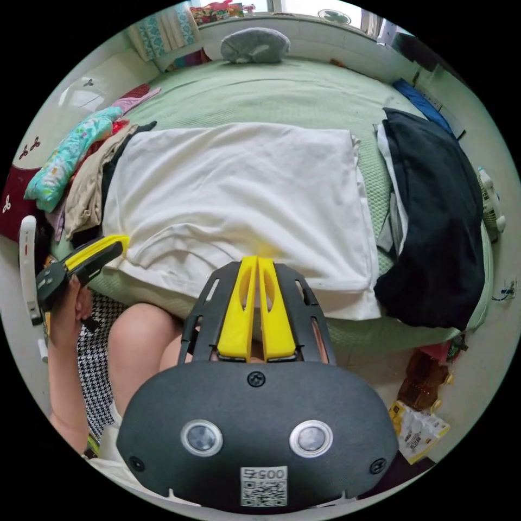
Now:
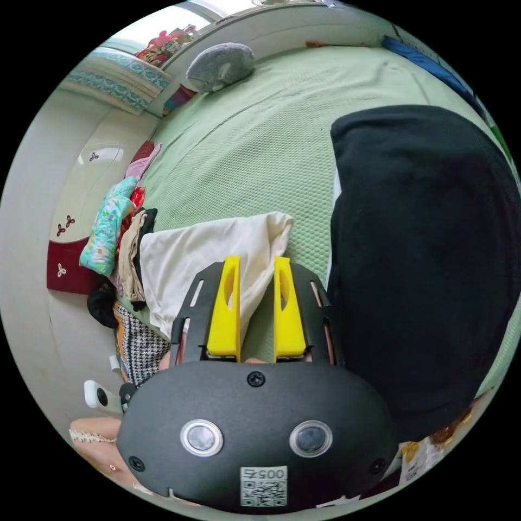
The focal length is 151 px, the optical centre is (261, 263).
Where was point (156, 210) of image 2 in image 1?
[155, 122]
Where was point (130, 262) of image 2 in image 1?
[99, 168]
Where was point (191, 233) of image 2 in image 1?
[231, 128]
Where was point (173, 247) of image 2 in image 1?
[189, 142]
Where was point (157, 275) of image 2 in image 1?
[141, 177]
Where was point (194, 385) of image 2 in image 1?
on the gripper
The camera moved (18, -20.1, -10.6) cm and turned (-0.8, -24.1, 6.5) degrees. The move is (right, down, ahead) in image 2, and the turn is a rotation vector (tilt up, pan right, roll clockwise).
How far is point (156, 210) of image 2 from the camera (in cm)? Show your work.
In image 1: (155, 122)
Lens distortion: too large to triangulate
Depth by eye ~ 49.7 cm
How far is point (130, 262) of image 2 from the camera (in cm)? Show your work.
In image 1: (99, 168)
Lens distortion: too large to triangulate
Depth by eye ~ 44.7 cm
